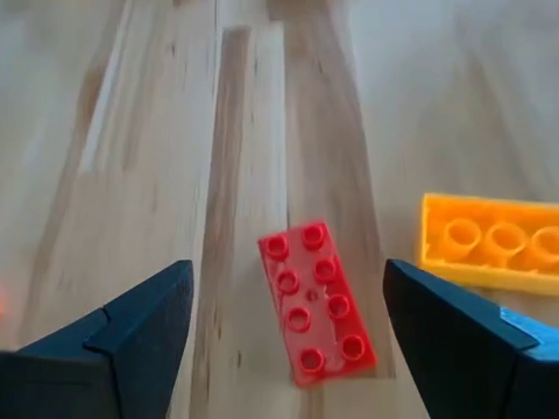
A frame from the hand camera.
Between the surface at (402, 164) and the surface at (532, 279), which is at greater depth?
surface at (402, 164)
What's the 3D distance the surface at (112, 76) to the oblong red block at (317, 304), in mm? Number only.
224
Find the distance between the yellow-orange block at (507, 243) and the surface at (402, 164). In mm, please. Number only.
65
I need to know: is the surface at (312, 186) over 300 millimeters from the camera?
no
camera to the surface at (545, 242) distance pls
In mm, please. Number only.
154
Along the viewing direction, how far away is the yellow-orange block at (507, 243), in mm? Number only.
156
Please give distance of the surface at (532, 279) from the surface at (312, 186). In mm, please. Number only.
104
